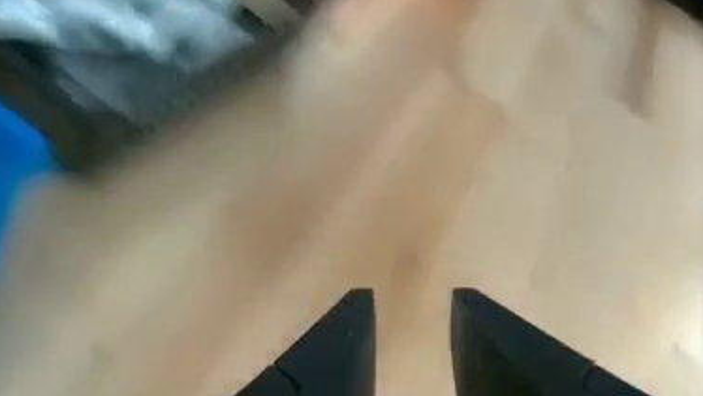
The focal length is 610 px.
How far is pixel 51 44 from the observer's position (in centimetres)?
22.7

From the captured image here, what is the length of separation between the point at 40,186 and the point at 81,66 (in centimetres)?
4.9

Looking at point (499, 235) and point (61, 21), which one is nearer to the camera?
point (61, 21)

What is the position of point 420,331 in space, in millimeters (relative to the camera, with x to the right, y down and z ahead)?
(28, 53, 242)

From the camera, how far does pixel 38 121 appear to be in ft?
0.629

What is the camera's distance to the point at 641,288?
11.91 inches

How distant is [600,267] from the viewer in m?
0.300

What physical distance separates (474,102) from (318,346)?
0.287 metres

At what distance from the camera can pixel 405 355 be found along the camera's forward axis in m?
0.234

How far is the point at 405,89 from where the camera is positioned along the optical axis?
332 millimetres

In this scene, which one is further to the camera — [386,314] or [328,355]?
[386,314]

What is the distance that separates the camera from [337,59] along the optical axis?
0.327m

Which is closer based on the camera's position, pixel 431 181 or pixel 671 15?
pixel 431 181

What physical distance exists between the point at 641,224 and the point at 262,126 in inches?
8.40

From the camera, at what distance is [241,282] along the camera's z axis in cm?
22.9

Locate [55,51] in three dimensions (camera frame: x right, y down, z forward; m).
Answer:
(-0.112, -0.056, 0.233)

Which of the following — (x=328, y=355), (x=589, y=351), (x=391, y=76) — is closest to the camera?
(x=328, y=355)

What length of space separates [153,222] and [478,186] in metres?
0.158

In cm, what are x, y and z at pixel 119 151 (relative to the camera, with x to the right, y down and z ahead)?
(-8.5, -1.7, 22.4)

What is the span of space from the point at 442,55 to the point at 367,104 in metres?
0.077

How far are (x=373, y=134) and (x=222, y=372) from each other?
14.3 cm

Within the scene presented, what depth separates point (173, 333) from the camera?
20.9 centimetres

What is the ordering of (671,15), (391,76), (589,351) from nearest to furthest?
(589,351), (391,76), (671,15)
